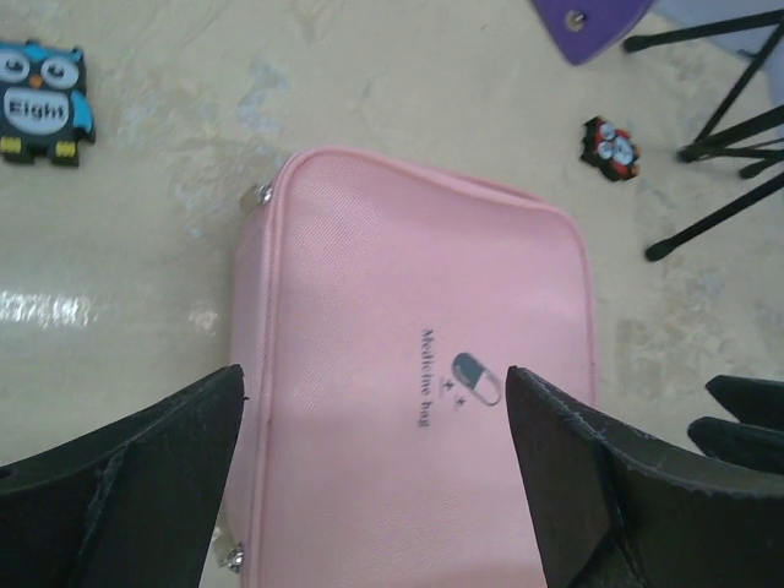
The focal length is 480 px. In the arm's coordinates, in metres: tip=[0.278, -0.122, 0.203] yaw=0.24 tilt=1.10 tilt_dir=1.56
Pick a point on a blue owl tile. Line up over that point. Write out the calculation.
Blue owl tile: pixel (47, 113)
Where the gripper would land: (295, 383)
Gap right in the image: about -0.131 m
Gap up in the image: about 0.151 m
Image right, in the arm's axes = (cos(yaw), sin(yaw)) = (cos(0.24), sin(0.24)) = (0.971, 0.238)
Image up, in the arm's axes = (-sin(yaw), cos(yaw)) = (-0.238, 0.971)
Move = gap right * image right + gap up * image up = -0.131 * (0.971, 0.238) + 0.151 * (-0.238, 0.971) = (-0.163, 0.115) m
Goal = tip + move = (0.278, -0.122) + (-0.163, 0.115) = (0.115, -0.007) m
Length of the move = sqrt((-0.163)^2 + 0.115^2) = 0.199 m
Lined up already (within 0.02 m)? 0.199 >= 0.02, so no
